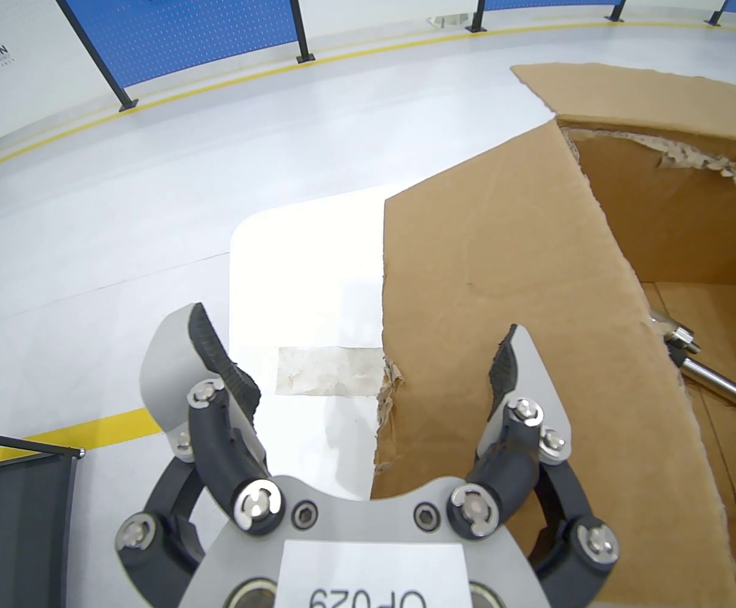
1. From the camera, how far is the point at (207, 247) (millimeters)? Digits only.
1242
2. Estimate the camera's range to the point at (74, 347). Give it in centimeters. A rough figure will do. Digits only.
104
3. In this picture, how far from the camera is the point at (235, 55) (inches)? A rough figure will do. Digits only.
84
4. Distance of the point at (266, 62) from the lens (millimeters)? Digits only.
2219
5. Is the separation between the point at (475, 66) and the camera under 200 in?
yes
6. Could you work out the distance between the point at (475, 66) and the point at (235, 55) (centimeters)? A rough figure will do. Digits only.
177
